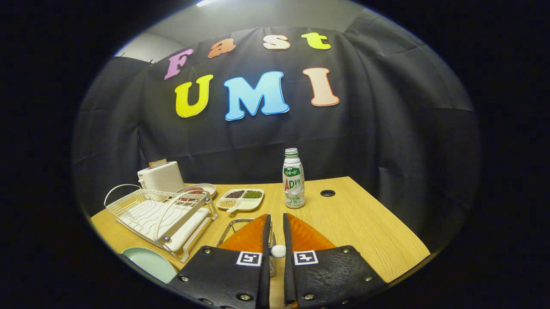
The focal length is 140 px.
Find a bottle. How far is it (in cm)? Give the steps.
Position in the image: (293, 177)
Opposite edges: (282, 178), (303, 177)
Size in the image = √((303 − 282)² + (178 − 177)²) = 21 px
Actual size ≈ 6.0 cm
Depth = focal length × actual size ÷ size in the image = 140 × 6.0 ÷ 21 = 40.0 cm
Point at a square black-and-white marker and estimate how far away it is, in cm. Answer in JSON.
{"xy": [249, 259], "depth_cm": 6.0}
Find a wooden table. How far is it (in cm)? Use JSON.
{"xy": [356, 222], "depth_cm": 27.5}
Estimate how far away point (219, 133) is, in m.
0.72
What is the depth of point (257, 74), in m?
0.65
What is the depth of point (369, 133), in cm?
66.2
